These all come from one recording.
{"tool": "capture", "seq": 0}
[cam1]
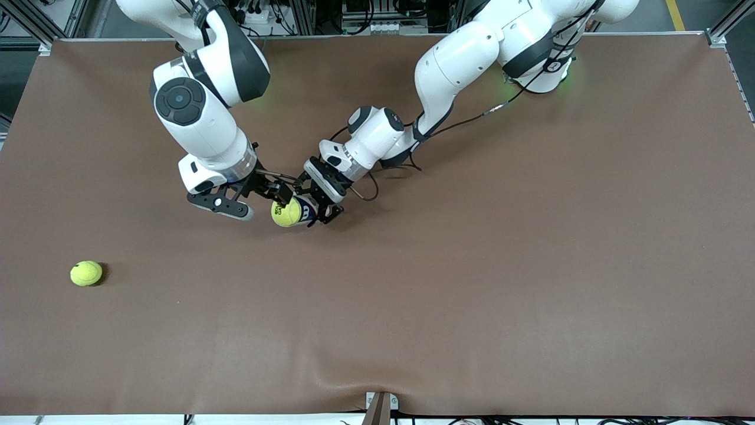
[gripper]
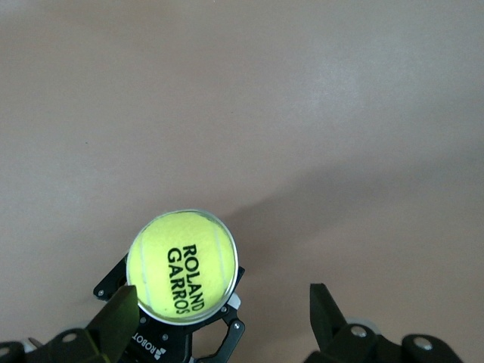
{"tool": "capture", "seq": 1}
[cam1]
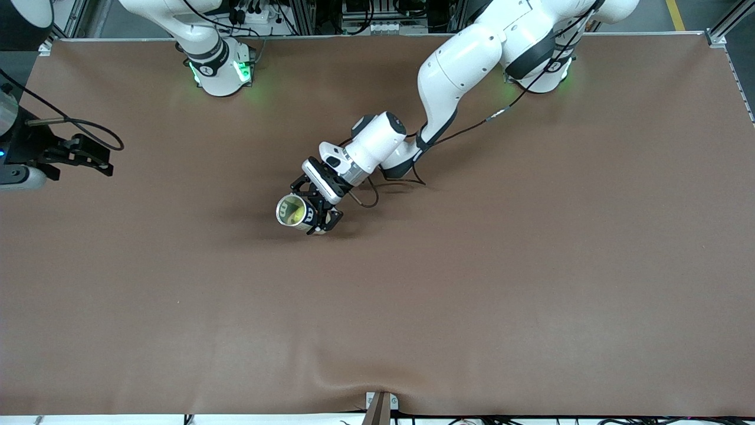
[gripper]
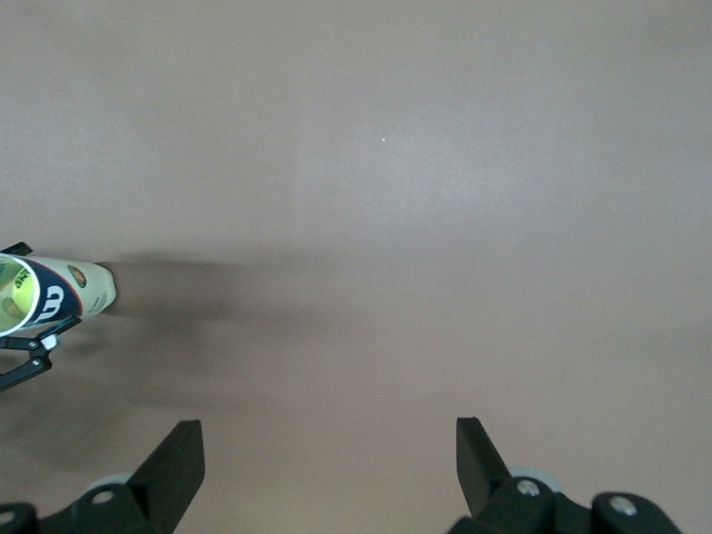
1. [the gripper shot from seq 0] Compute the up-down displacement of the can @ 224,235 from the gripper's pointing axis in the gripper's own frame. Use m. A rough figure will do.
0.02 m up
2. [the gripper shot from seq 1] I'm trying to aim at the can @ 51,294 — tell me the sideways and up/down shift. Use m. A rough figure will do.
0.28 m left, 0.01 m up
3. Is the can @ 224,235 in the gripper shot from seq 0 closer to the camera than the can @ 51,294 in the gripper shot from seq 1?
yes
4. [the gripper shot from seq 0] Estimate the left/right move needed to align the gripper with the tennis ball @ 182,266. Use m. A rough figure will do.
0.03 m left
